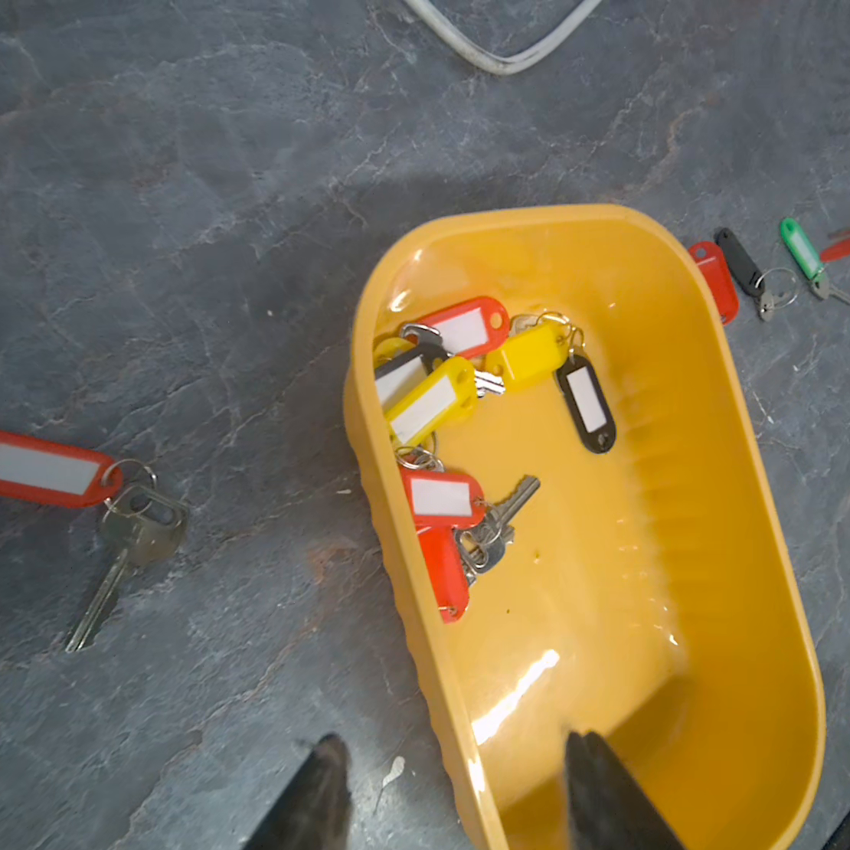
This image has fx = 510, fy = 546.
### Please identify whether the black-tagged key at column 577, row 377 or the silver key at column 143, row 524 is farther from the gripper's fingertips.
black-tagged key

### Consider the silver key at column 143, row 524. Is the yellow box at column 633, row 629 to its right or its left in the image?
right

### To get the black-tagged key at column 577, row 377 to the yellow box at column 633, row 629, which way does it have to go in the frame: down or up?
down

